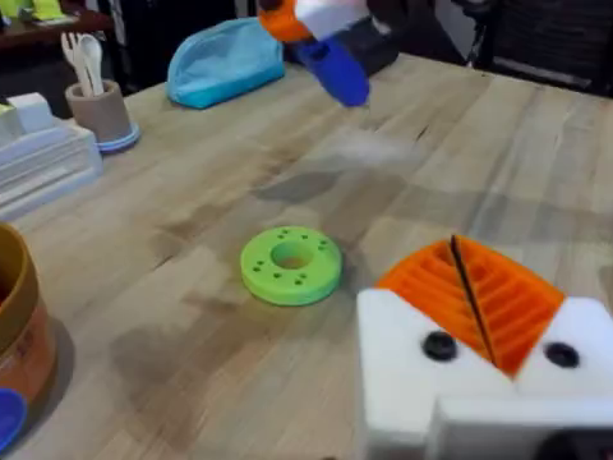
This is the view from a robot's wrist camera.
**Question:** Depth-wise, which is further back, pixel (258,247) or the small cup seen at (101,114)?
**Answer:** The small cup seen at (101,114)

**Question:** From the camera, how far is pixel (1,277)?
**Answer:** 33.0 cm

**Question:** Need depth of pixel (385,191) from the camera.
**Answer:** 53.3 cm

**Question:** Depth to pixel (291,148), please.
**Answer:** 60.7 cm

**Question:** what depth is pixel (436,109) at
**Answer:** 73.3 cm

